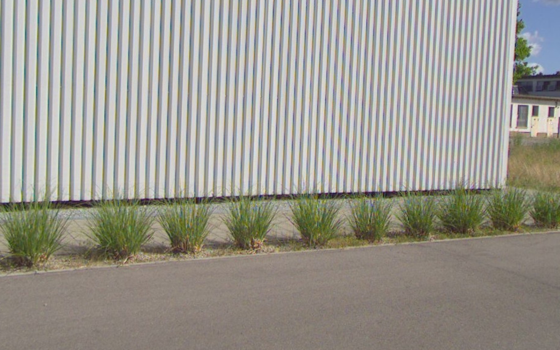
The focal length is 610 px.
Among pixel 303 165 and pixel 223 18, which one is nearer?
pixel 223 18

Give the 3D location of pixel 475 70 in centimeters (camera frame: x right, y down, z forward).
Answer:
(352, -185, 1145)

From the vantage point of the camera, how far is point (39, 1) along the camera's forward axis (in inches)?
279

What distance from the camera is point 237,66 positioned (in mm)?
8731

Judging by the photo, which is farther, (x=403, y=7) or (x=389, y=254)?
(x=403, y=7)

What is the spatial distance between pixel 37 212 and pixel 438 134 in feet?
25.7

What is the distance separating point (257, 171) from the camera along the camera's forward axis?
9.11 m

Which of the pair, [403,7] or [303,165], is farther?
[403,7]

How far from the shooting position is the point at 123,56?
307 inches

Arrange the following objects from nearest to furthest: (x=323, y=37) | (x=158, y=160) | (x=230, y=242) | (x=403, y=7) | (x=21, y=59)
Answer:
(x=230, y=242) → (x=21, y=59) → (x=158, y=160) → (x=323, y=37) → (x=403, y=7)

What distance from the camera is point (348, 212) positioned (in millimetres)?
7255

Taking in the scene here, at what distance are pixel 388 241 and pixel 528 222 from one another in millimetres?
2667

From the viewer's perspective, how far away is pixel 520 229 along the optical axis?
8253mm

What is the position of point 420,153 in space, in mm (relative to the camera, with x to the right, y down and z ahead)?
(2427, -364, 10984)

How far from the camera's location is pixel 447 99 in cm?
1117

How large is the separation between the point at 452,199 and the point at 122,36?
470 cm

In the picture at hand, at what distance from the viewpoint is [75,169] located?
25.1ft

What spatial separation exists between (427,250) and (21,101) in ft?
16.7

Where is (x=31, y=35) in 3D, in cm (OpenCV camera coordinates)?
(-307, -165, 712)

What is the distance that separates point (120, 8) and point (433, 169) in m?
6.27

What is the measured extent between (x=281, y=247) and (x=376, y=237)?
1.33 m

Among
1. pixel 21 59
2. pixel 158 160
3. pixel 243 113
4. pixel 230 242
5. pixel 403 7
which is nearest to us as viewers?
pixel 230 242

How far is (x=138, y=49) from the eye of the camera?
7.88 metres
